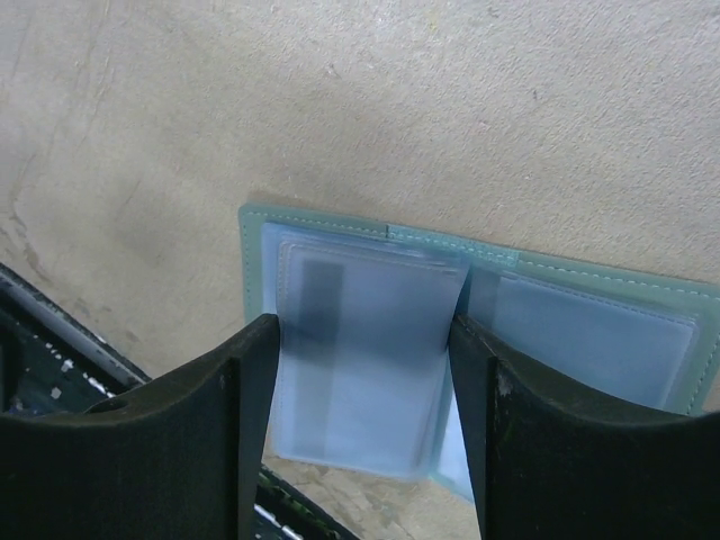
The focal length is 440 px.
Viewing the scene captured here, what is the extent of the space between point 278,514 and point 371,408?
0.123m

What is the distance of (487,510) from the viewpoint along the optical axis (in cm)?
10.3

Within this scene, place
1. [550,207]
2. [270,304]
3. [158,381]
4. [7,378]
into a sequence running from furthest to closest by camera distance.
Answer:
[7,378] → [270,304] → [550,207] → [158,381]

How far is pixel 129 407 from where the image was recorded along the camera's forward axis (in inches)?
2.85

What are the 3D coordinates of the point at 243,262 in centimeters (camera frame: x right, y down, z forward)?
(-5.1, -0.6, 18.3)

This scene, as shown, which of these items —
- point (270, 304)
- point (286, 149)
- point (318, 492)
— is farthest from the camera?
point (318, 492)

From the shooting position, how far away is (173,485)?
68 mm

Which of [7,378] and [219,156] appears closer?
[219,156]

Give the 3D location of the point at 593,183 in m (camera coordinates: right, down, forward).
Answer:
(0.064, -0.026, 0.123)

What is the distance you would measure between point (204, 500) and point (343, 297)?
7.1cm

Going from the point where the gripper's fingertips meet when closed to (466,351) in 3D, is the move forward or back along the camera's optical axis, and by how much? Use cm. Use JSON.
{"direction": "back", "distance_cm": 2.5}

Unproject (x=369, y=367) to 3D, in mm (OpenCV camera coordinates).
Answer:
(1, 31, 149)

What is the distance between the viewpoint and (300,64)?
5.64 inches

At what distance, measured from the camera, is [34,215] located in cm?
22.6

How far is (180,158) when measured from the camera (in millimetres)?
176

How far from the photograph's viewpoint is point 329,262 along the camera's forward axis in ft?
0.439

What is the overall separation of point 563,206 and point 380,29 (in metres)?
0.075

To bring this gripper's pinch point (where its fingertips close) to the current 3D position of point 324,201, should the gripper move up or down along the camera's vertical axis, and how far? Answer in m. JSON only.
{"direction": "up", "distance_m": 0.042}

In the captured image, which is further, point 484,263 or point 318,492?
point 318,492

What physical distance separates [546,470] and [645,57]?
0.337 feet

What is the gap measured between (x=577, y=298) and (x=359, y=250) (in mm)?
67

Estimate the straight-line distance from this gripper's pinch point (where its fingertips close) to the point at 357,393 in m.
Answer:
0.025

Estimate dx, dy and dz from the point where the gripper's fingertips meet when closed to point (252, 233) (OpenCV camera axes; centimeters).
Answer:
(-4.4, -3.3, 2.5)

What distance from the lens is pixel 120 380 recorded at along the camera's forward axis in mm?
250

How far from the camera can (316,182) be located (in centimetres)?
15.6

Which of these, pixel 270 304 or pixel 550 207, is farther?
pixel 270 304
